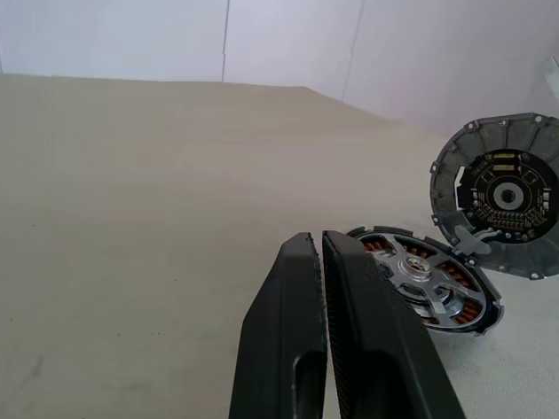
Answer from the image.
> Estimate depth: the spot at (376, 16). Report lengths in m. Just the number.
0.851
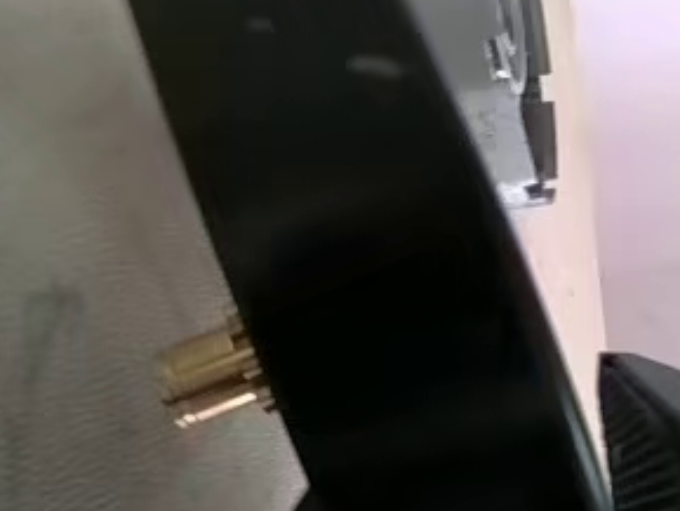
> Estimate depth: the spot at (102, 257). Report lengths in m. Just the number.
0.109
